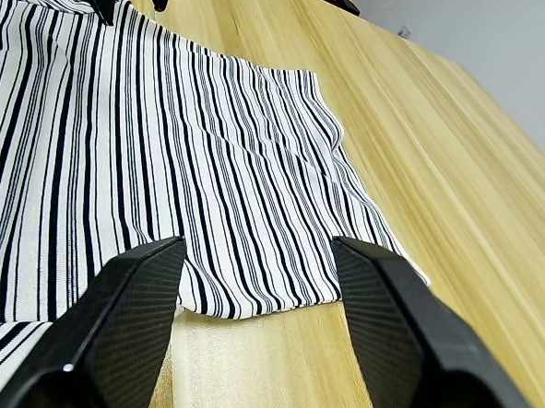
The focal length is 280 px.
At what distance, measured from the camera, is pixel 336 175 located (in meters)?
0.291

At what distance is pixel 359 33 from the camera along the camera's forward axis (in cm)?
64.0

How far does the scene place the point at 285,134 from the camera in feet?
1.017

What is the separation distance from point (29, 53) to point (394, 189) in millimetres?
367

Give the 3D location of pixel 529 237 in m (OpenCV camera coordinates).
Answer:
(0.372, 0.048, 0.410)

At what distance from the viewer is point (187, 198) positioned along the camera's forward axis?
201 millimetres

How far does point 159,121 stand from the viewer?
23.8 cm

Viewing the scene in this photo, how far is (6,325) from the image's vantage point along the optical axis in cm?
11.4

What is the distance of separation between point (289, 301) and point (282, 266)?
2.7 cm

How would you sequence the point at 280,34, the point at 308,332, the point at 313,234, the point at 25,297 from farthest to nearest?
1. the point at 280,34
2. the point at 313,234
3. the point at 308,332
4. the point at 25,297

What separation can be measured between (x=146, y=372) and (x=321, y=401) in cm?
12.6

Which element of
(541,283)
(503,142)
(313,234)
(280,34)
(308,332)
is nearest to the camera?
(308,332)

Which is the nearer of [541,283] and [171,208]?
[171,208]

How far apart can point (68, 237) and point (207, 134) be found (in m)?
0.140

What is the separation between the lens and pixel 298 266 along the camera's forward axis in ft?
0.674

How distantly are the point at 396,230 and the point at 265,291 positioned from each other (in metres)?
0.173

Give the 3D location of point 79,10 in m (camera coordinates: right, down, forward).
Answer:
(-0.187, -0.187, 0.278)

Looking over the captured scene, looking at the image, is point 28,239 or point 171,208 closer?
point 28,239

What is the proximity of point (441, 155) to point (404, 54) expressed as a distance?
376 mm

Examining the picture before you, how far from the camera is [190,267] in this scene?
16.1 cm

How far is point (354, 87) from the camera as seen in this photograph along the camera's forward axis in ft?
1.519

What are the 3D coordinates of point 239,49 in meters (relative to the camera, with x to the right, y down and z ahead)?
(-0.043, -0.198, 0.377)

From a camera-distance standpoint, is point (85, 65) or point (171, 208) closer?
point (171, 208)
